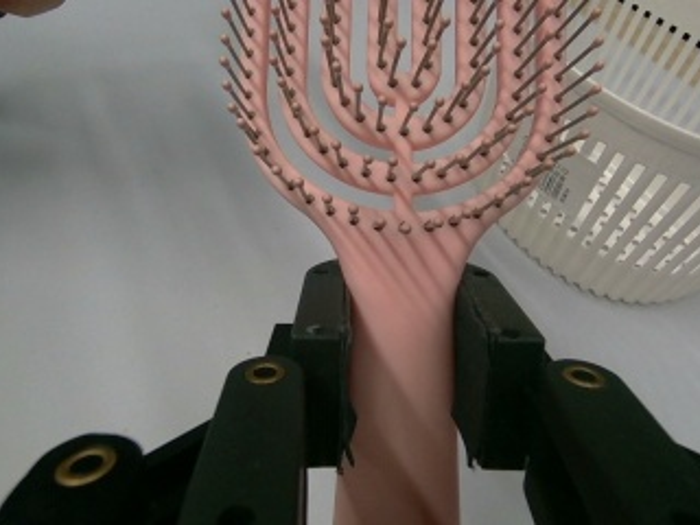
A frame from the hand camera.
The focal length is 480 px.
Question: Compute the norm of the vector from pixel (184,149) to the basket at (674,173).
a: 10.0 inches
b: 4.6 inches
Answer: a

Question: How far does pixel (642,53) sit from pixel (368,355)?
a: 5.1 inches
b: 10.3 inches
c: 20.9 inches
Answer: b

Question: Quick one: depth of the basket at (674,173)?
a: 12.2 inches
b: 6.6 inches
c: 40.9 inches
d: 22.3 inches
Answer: b

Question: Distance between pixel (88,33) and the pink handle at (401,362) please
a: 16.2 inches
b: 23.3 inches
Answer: a

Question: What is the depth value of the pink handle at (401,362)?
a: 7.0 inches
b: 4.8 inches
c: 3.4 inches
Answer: c

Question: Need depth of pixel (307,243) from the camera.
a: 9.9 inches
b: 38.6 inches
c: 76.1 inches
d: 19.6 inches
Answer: a

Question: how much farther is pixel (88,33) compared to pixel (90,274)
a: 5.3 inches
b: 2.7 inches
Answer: a

